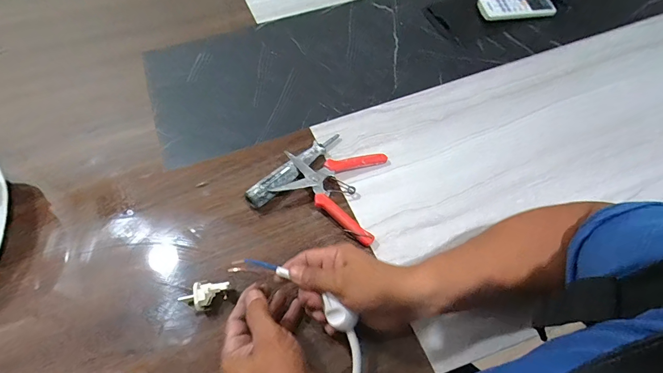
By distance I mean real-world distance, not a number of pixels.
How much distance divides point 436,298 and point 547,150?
0.330 metres

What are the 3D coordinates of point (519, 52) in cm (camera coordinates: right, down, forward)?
(35.0, -25.0, 64.9)

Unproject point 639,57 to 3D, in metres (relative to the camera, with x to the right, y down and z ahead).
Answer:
(0.543, -0.227, 0.617)

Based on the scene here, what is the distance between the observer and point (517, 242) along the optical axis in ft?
1.217

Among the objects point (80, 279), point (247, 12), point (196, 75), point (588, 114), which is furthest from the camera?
point (247, 12)

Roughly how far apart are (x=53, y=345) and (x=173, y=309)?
13.0cm

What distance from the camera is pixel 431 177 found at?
1.647 ft

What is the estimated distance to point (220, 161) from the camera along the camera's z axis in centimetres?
52.5

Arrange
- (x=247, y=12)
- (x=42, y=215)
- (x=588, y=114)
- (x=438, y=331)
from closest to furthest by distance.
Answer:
(x=438, y=331)
(x=42, y=215)
(x=588, y=114)
(x=247, y=12)

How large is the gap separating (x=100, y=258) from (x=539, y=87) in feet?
2.333

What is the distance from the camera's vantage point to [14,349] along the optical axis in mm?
387

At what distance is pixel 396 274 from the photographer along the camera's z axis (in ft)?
1.114

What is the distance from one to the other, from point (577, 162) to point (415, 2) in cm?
43.4

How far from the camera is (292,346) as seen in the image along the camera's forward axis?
11.93 inches

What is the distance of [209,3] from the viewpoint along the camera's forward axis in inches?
28.79

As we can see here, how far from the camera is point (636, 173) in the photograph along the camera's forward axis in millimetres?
502

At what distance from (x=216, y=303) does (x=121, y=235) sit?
0.169 m

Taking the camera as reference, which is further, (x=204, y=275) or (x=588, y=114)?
(x=588, y=114)

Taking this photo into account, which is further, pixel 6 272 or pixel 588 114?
pixel 588 114

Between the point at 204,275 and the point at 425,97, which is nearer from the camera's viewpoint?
the point at 204,275

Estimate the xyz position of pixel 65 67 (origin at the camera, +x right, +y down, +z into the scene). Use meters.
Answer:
(-0.552, -0.247, 0.726)

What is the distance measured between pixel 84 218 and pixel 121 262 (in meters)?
0.097

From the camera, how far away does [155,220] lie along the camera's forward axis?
1.540 feet
